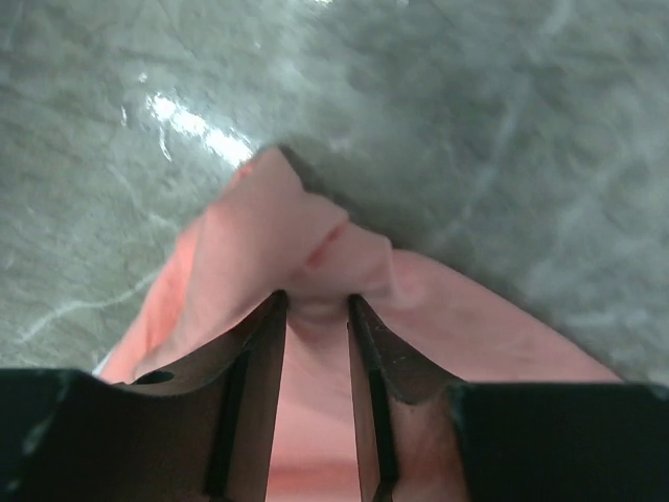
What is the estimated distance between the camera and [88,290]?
164mm

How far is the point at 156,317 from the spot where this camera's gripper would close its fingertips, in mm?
64

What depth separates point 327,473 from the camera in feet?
0.67

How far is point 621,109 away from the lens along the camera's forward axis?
0.373ft

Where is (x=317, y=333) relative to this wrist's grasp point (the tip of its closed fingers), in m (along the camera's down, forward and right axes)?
(0.013, 0.012, 0.000)

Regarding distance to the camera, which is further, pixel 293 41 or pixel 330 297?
pixel 330 297

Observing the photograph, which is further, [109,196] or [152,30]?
[109,196]

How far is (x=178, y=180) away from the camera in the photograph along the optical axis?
13.8 centimetres

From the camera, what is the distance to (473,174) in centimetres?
12.7

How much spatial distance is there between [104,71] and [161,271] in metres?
0.07

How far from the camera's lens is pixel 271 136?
0.418ft

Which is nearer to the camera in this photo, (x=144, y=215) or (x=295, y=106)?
(x=295, y=106)

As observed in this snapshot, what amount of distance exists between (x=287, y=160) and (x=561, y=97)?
82mm

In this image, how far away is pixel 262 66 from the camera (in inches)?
4.64

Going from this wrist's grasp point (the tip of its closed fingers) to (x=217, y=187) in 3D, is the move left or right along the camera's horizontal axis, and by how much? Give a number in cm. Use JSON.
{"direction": "left", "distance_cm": 3.3}

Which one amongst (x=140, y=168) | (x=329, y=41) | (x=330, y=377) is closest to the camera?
(x=329, y=41)

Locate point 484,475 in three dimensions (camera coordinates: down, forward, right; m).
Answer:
(0.016, 0.029, 0.011)

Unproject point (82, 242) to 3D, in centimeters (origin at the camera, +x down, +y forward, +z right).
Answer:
(-0.4, 15.3, -9.5)

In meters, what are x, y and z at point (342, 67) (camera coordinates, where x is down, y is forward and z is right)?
(-0.053, 0.116, 0.003)

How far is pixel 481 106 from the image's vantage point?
0.12 metres

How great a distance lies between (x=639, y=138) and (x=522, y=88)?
3.8cm

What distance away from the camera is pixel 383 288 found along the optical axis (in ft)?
0.48

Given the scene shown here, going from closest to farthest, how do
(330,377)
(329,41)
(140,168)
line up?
(329,41)
(140,168)
(330,377)

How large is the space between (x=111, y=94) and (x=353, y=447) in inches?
6.90

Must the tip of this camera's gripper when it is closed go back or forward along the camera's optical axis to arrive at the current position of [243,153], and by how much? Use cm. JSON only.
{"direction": "back", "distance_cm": 1.8}

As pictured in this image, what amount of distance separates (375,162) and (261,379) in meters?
0.07

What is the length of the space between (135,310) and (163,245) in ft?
0.12
